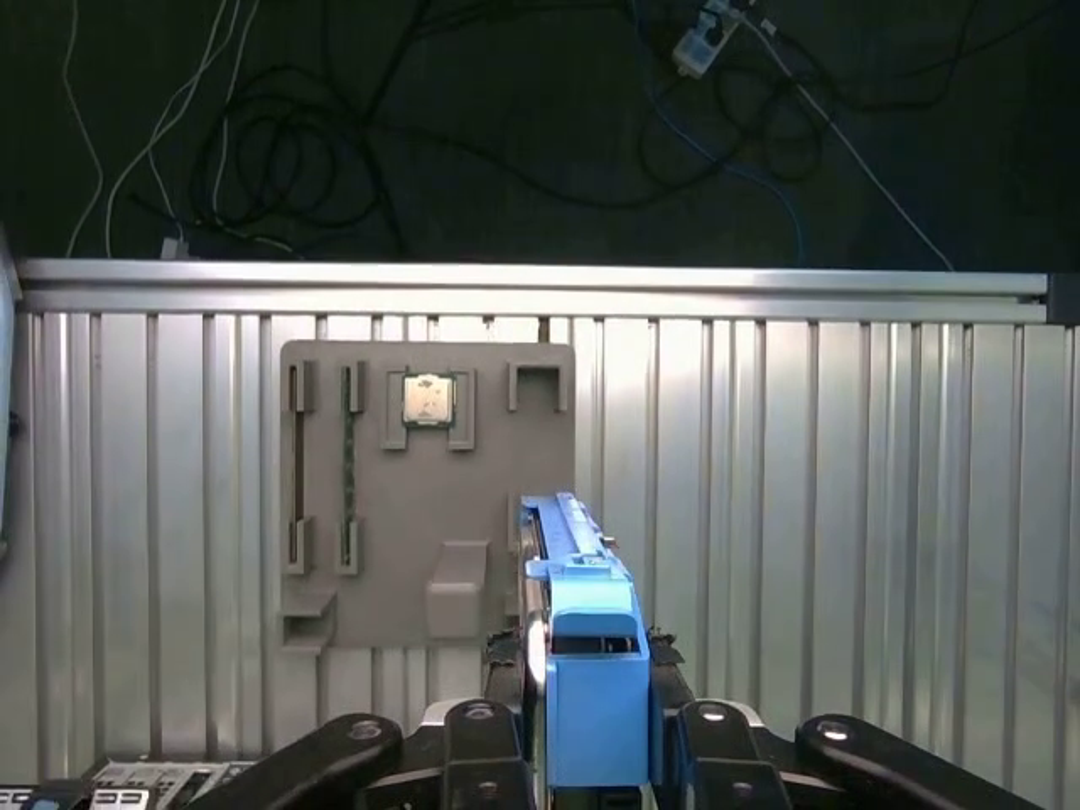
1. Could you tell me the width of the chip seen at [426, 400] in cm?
about 3.6 centimeters
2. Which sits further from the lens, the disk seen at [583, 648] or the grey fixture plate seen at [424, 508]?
the grey fixture plate
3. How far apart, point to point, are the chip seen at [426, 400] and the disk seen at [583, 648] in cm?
about 33.5 centimeters
